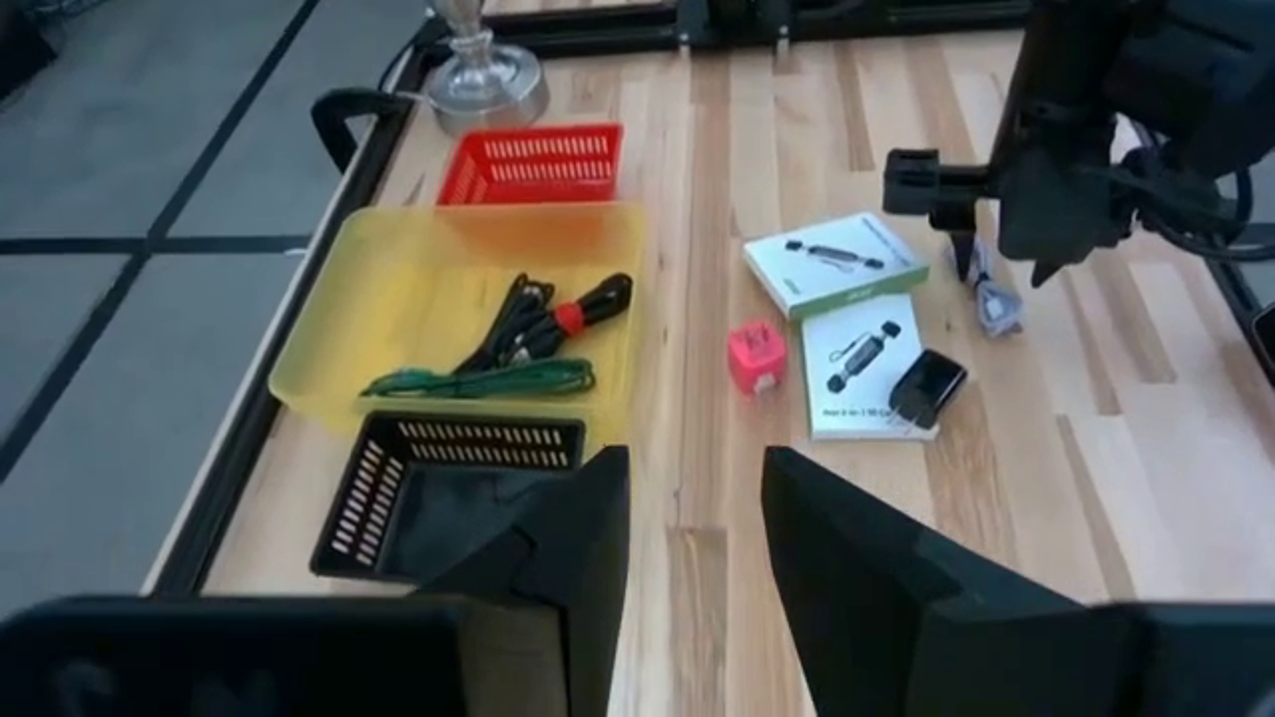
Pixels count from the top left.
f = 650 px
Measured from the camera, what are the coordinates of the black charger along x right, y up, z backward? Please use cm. [18.4, -1.1, -41.0]
